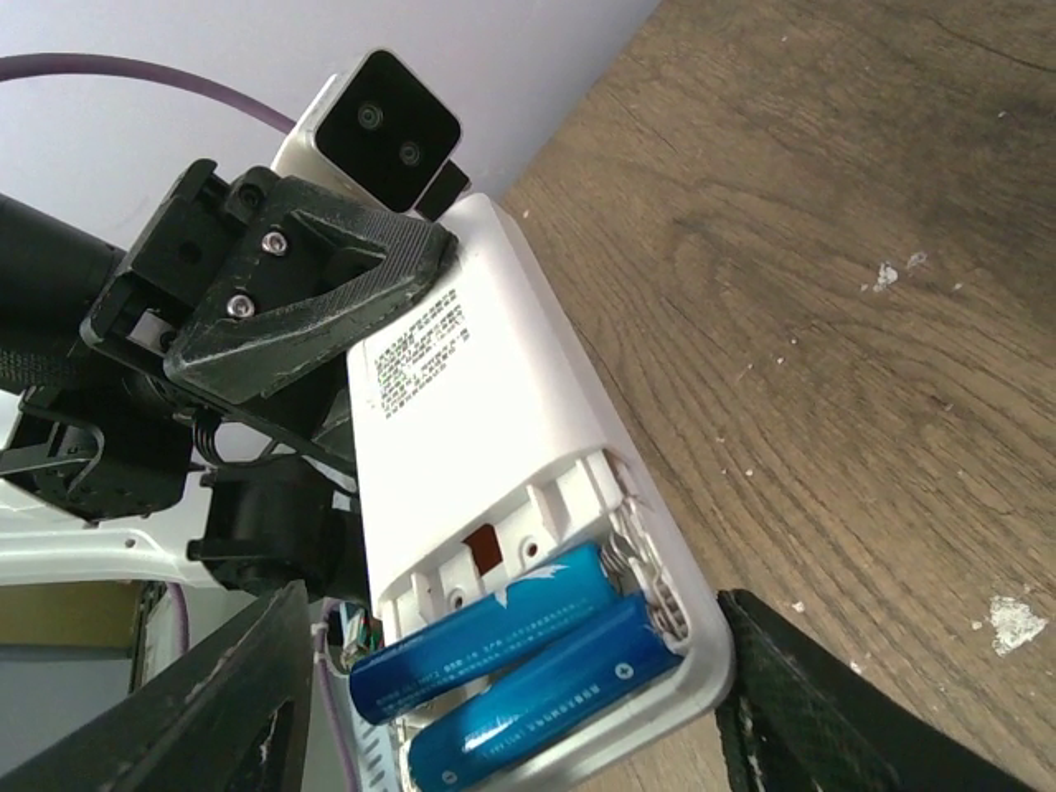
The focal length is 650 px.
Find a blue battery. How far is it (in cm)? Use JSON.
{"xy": [507, 626], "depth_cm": 9.1}
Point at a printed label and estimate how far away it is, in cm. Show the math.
Pixel: (416, 358)
Opposite edges: (379, 394), (462, 312)
Size in the image = sqrt((462 - 379)**2 + (394 - 312)**2) = 117 px
Actual size ~ 2.6 cm
Depth = focal length * actual size / size in the image = 650 * 2.6 / 117 = 14.4 cm
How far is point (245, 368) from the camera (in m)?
0.164
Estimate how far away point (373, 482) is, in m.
0.127
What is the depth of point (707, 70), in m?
0.461
